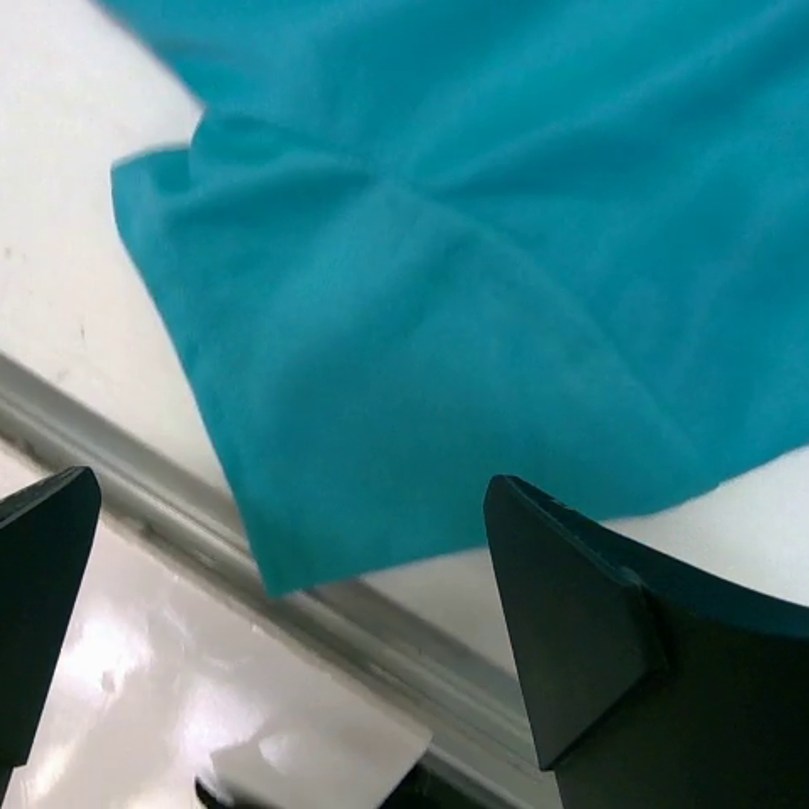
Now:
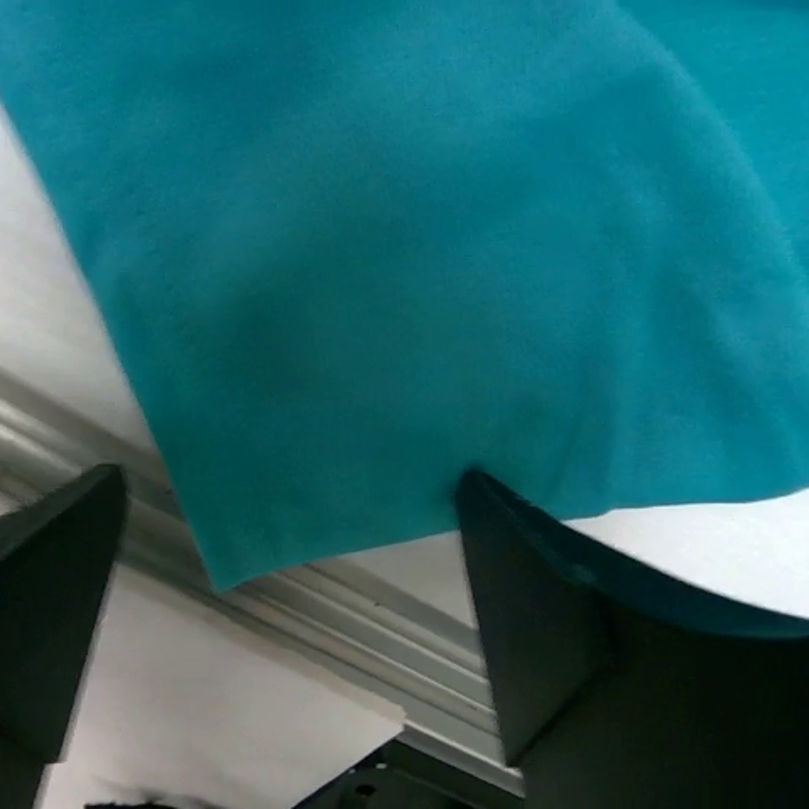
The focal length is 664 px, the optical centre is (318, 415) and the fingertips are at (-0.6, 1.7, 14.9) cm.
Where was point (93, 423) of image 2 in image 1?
[200, 480]
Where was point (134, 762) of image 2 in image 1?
[223, 759]
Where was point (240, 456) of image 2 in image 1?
[285, 496]
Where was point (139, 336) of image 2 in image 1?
[217, 416]
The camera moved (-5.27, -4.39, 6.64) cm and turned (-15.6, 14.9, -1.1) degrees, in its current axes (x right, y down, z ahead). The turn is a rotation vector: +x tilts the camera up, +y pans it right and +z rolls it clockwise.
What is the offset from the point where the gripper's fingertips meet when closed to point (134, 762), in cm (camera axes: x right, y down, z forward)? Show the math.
Same point in image 1: (223, 759)
Lens distortion: small
Without the rotation = (223, 759) rotated by (15.6, -14.9, 1.1) degrees = (49, 565)
Parallax in y = 565 - 762 = -197 px
Pixels from centre = 565 - 415 = 150 px
Depth = (focal length × move down - pixels from centre × move ahead) / parallax = (664 × (-4.39) - 150 × 6.64) / (-197) = (-2914.96 - 996) / (-197) = -3910.96 / (-197) = 19.9 cm
Right of the camera ≈ -5.5 cm
Down from the camera ≈ 10.6 cm
From the fingertips = (right, down, depth) - fingertips = (-5.5, 10.6, 19.9) - (-0.6, 1.7, 14.9) = (-4.9, 8.9, 5.0) cm
Is that point where the fingertips would close? no
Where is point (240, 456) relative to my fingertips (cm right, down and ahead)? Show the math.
Same point in image 1: (285, 496)
Lens distortion: small
Without the rotation = (285, 496) rotated by (15.6, -14.9, 1.1) degrees = (104, 310)
Parallax in y = 310 - 456 = -146 px
Pixels from centre = 310 - 415 = -105 px
Depth = (focal length × move down - pixels from centre × move ahead) / parallax = (664 × (-4.39) - (-105) × 6.64) / (-146) = (-2914.96 - (-697.2)) / (-146) = -2217.76 / (-146) = 15.2 cm
Right of the camera = (x - centre x) × depth / focal length = (240 - 318) × 15.2 / 664 = -1.8 cm
Down from the camera = (y - centre y) × depth / focal length = (456 - 415) × 15.2 / 664 = 0.9 cm
From the fingertips = (right, down, depth) - fingertips = (-1.8, 0.9, 15.2) - (-0.6, 1.7, 14.9) = (-1.2, -0.8, 0.3) cm
Is that point where the fingertips would close? maybe
